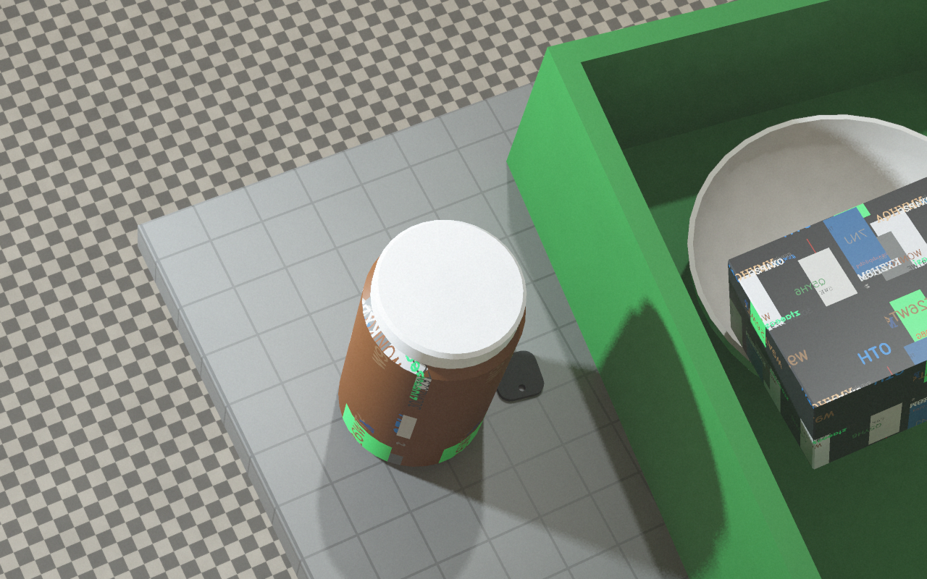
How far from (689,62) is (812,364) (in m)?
0.209

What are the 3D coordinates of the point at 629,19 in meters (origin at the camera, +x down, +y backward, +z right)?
(-0.326, -2.219, 0.200)

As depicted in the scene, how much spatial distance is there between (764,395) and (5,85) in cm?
125.6

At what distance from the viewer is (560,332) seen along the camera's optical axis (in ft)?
3.359

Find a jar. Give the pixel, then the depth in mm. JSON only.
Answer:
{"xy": [431, 341], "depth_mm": 852}

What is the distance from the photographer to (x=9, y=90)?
2041 mm

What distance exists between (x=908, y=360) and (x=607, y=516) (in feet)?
0.629

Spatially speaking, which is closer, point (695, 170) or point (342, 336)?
point (342, 336)

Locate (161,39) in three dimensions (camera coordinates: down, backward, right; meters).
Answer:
(-0.285, -2.102, -0.345)

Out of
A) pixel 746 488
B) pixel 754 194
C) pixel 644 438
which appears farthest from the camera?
pixel 754 194

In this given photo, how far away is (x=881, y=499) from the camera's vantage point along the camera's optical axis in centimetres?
100.7

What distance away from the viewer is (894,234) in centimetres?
91.4

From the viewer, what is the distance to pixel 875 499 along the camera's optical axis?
1006mm

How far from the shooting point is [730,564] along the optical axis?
36.05 inches

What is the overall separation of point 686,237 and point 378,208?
17.8 cm

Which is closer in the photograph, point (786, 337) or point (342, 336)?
point (786, 337)

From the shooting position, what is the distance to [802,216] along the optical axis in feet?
3.479

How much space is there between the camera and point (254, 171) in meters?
2.046
